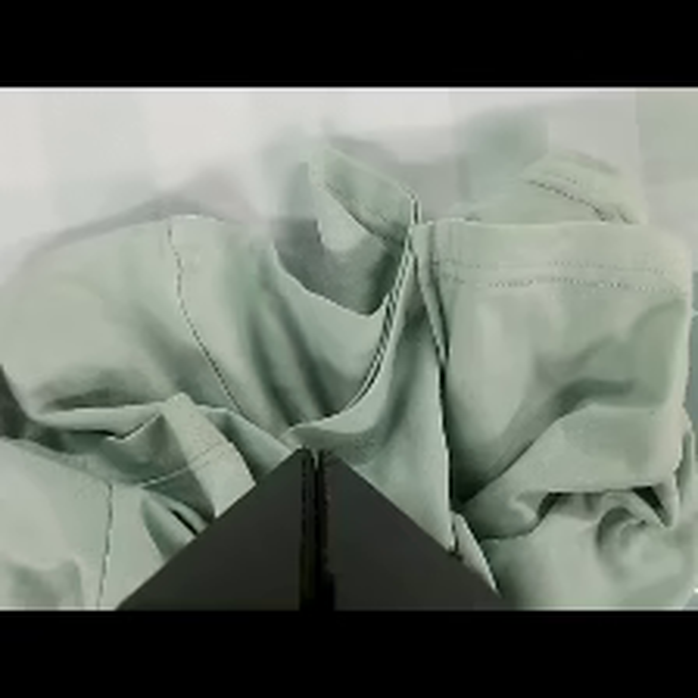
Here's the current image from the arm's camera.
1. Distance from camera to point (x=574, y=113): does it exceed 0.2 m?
Yes.
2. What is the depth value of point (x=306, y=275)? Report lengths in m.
0.289
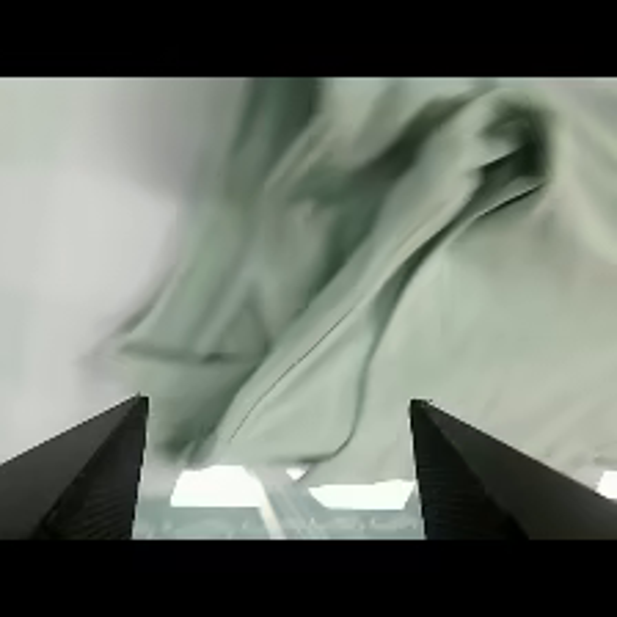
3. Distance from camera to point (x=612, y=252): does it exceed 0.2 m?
Yes.
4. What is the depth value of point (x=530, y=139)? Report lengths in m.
0.261
